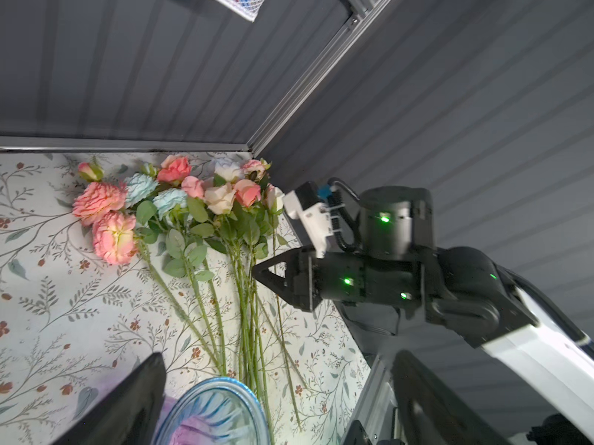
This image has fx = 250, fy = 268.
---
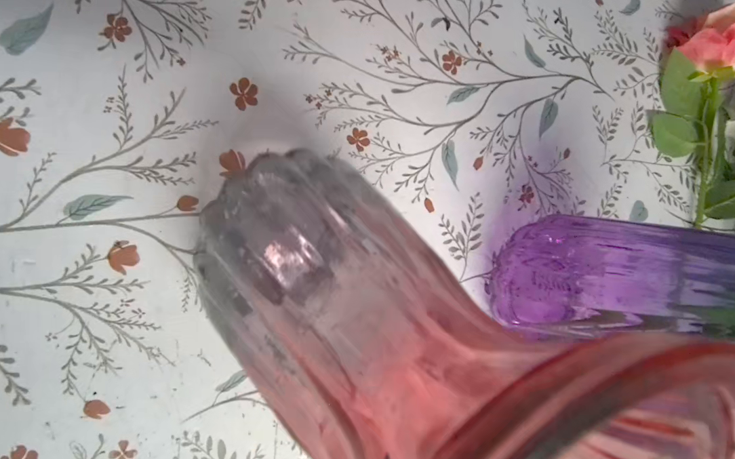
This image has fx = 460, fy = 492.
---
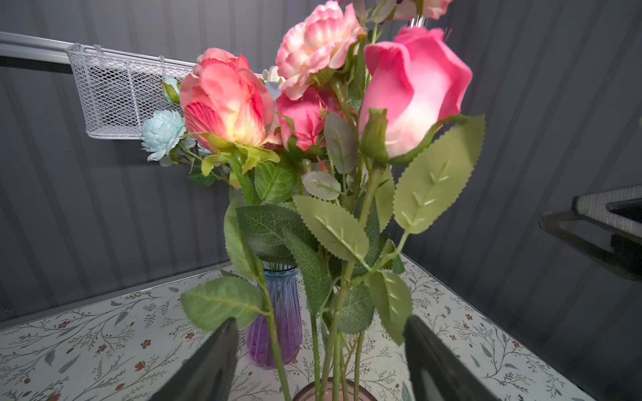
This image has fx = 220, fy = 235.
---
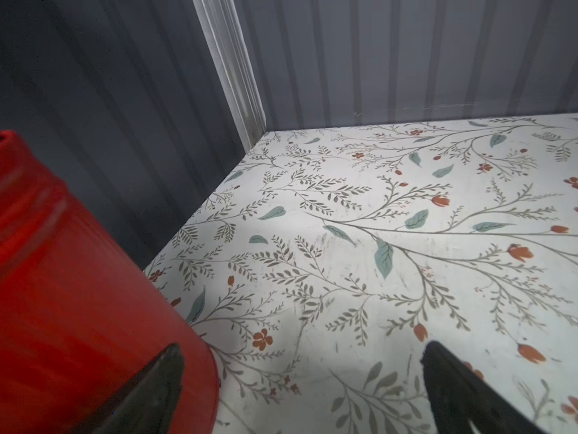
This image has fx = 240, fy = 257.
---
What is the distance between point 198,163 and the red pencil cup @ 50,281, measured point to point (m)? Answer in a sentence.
As the crow flies, point 198,163 to the red pencil cup @ 50,281 is 0.343 m.
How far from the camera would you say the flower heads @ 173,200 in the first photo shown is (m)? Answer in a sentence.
The flower heads @ 173,200 in the first photo shown sits 0.445 m from the camera.
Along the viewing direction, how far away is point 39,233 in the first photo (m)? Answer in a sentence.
The range from the camera to point 39,233 in the first photo is 0.330 m.
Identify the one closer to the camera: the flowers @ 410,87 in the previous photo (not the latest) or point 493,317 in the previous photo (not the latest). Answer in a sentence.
For the flowers @ 410,87 in the previous photo (not the latest) versus point 493,317 in the previous photo (not the latest), closer to the camera is the flowers @ 410,87 in the previous photo (not the latest).
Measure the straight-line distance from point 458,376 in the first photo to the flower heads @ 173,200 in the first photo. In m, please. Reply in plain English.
Straight-line distance, point 458,376 in the first photo to the flower heads @ 173,200 in the first photo: 0.784 m.
